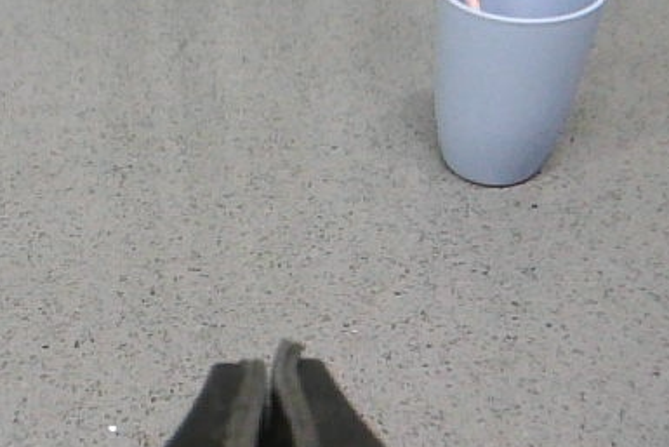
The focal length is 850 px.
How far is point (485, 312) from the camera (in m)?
0.390
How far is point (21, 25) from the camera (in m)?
0.615
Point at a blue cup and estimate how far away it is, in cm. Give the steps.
Pixel: (513, 56)
Edges: (437, 63), (583, 67)
Size in pixels = √((583 - 437)² + (67 - 63)²) = 146 px
Physical size ≈ 6.7 cm
Distance = focal length · physical size / size in pixels = 850 · 6.7 / 146 = 39.0 cm
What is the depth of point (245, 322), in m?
0.393
